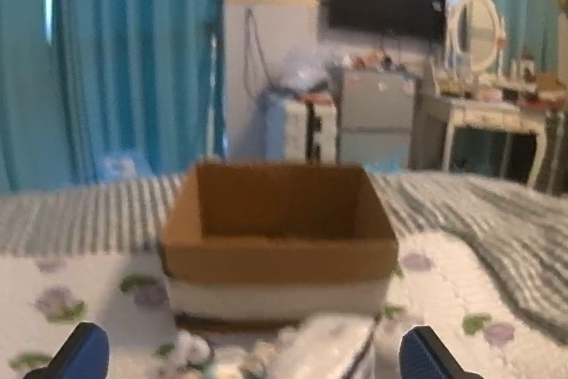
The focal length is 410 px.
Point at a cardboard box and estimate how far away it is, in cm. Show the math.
Position in the image: (259, 244)
Opposite edges: (159, 247), (397, 247)
Span in pixels = 397 - 159 = 238 px
True span ~ 21.1 cm
Distance = focal length * true span / span in pixels = 410 * 21.1 / 238 = 36.3 cm
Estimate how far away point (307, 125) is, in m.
1.824
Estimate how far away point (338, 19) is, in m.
1.968
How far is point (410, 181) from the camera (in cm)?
75.0
